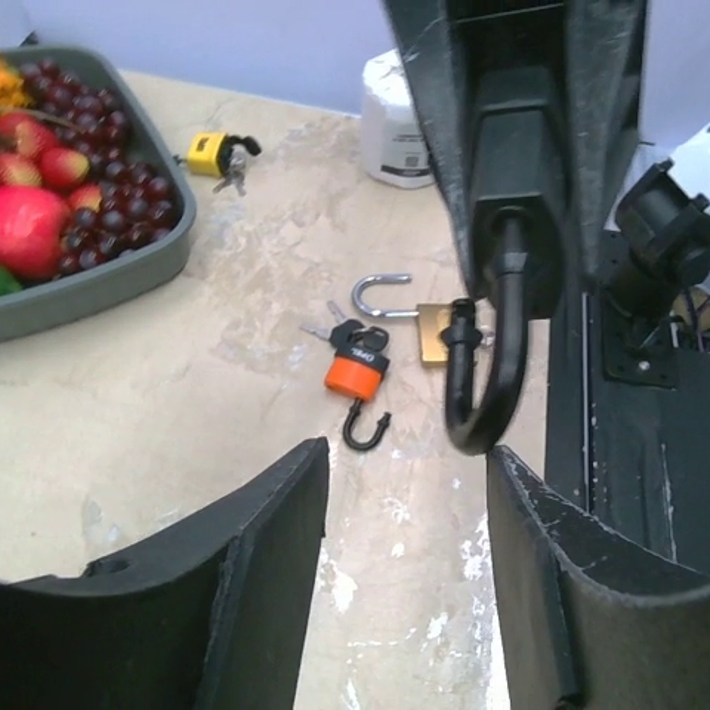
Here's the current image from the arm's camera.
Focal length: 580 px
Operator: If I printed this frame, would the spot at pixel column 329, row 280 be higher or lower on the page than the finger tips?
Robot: higher
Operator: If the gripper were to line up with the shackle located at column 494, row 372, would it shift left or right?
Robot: right
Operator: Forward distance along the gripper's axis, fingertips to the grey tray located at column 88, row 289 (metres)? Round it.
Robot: 0.27 m
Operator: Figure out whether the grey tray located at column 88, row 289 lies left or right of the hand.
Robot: left
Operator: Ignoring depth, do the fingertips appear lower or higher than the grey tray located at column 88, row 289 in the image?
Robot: lower
